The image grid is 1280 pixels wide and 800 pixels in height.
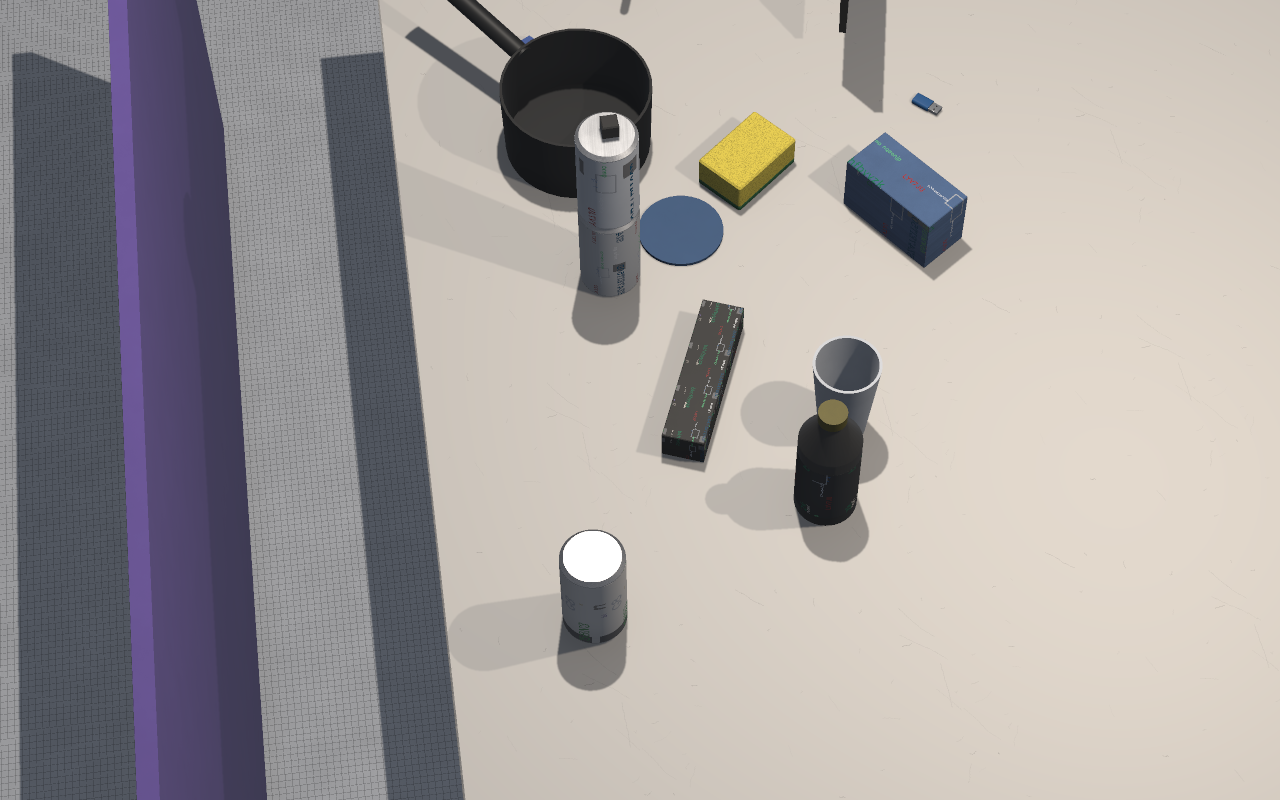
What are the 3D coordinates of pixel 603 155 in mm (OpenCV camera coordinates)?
(-37, -249, 2803)

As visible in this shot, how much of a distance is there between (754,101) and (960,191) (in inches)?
11.73

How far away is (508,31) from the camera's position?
10.125 feet

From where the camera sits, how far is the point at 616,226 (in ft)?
9.50

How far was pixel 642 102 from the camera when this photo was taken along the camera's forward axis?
311.7cm

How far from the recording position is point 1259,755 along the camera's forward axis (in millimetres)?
2697

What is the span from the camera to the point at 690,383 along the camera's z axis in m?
2.90

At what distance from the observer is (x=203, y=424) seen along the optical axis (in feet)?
10.60

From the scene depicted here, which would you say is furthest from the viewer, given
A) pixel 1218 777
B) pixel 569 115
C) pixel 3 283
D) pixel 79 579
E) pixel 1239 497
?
pixel 3 283

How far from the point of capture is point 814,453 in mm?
2747

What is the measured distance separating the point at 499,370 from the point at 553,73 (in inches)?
15.49

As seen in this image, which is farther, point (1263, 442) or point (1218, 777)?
point (1263, 442)

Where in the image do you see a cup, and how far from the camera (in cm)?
[847,375], 288.1 cm

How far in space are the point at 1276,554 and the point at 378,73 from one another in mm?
1822

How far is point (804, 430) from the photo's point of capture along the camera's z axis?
108.68 inches

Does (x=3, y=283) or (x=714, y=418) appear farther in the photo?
(x=3, y=283)

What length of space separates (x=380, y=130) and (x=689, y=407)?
1358 mm

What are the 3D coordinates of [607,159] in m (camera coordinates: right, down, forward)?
(-0.033, -0.245, 2.803)
